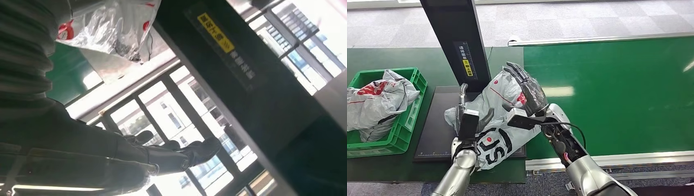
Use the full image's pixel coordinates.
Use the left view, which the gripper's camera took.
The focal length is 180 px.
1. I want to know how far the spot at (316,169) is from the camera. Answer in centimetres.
21.7 cm
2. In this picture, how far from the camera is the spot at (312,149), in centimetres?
22.1 cm
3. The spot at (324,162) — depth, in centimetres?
21.7 cm
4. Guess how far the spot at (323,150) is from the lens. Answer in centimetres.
21.9 cm
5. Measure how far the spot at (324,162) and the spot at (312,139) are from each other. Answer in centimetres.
2.9 cm
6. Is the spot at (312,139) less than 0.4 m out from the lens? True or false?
true
